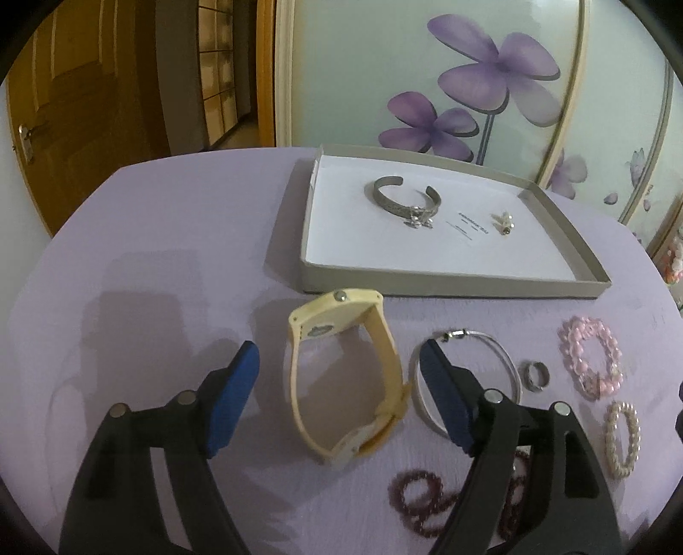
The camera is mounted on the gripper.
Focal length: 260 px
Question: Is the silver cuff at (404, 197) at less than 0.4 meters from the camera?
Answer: yep

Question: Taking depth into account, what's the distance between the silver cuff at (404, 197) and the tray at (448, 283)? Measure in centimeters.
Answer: 13 centimeters

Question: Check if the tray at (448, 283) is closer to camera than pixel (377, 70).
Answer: yep

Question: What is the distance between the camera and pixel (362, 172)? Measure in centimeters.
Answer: 28 centimeters

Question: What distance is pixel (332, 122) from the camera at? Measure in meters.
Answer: 0.58 meters

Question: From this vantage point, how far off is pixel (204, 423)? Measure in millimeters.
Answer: 63 millimeters

